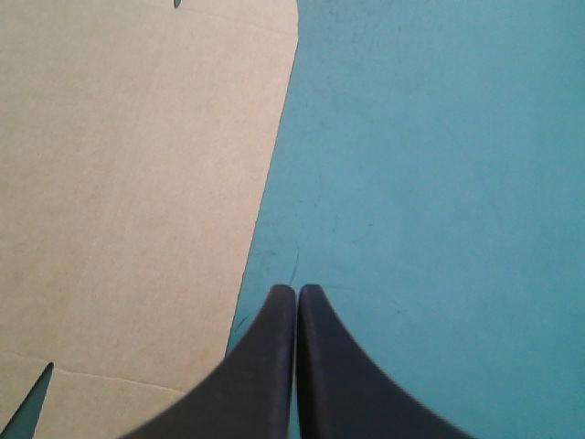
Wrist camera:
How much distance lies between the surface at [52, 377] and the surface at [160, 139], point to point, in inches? Approximately 6.6 inches.
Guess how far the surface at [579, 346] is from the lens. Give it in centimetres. Approximately 32.5 centimetres.
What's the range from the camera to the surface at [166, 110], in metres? Approximately 0.339 metres.
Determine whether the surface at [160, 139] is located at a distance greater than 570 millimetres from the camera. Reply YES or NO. NO.
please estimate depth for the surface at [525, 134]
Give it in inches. Approximately 14.6 inches.
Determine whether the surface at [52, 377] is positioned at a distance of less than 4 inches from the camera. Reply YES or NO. NO.
